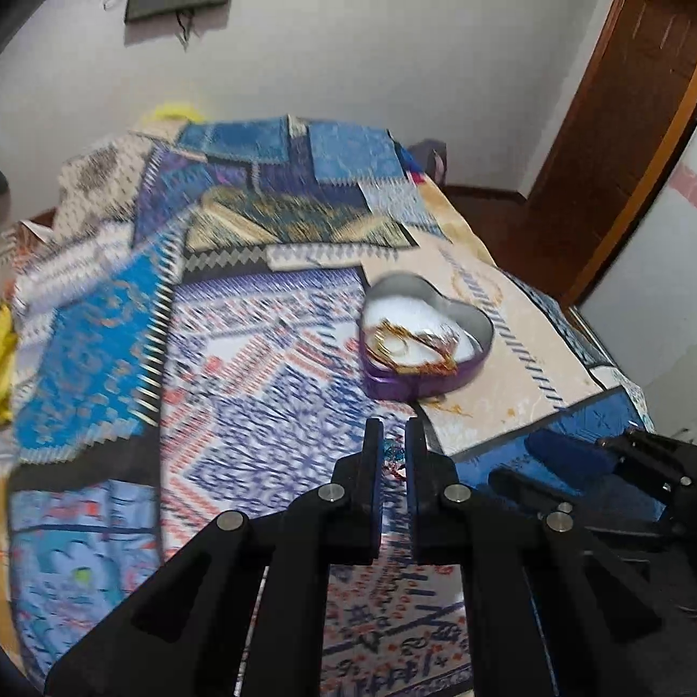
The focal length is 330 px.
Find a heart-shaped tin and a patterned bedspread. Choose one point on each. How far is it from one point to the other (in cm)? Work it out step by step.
Heart-shaped tin: pixel (382, 383), depth ≈ 20.7 cm
Patterned bedspread: pixel (188, 306), depth ≈ 22.8 cm
Gap in the image plane ≈ 16.9 cm
Depth gap = 22.8 − 20.7 = 2.1 cm
Total distance = √(gap in the image plane² + depth gap²) = √(16.9² + 2.1²) = 17.0 cm
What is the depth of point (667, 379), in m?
0.83
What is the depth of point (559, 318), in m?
0.33
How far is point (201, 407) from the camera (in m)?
0.18
